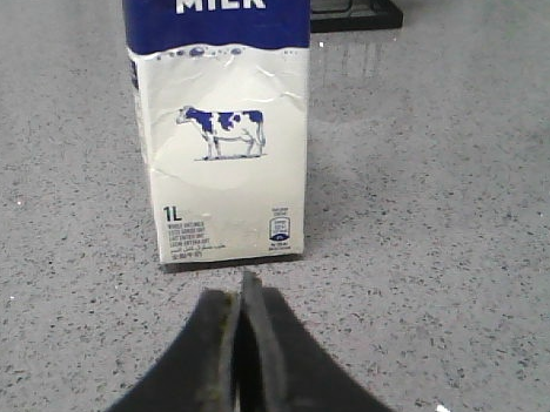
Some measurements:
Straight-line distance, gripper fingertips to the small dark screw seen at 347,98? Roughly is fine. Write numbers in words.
Can't see any small dark screw
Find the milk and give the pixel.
216,103
